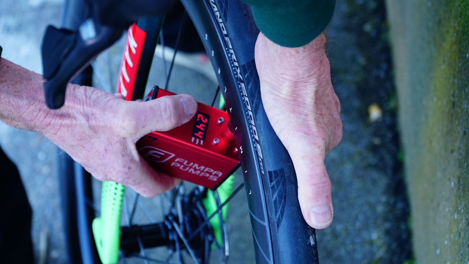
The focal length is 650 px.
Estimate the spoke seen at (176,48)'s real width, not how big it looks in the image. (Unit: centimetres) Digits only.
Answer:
0.2
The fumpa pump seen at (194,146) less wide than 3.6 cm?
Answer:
No
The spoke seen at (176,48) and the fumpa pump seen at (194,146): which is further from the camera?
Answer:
spoke
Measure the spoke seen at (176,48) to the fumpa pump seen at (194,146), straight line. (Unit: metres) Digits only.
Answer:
0.162
